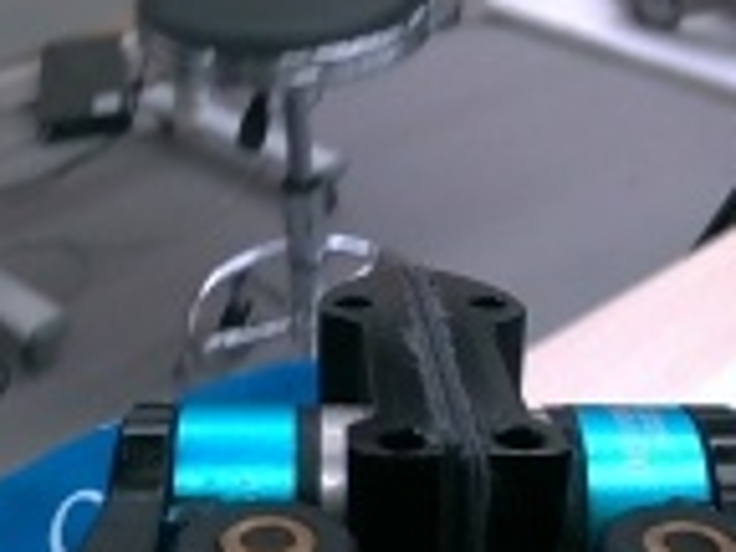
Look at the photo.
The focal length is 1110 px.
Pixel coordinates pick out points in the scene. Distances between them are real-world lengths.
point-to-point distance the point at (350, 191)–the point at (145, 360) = 54 cm
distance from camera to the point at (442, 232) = 180 cm
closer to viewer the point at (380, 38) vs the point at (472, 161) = The point at (380, 38)
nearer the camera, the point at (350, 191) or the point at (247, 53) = The point at (247, 53)
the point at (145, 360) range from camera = 155 cm
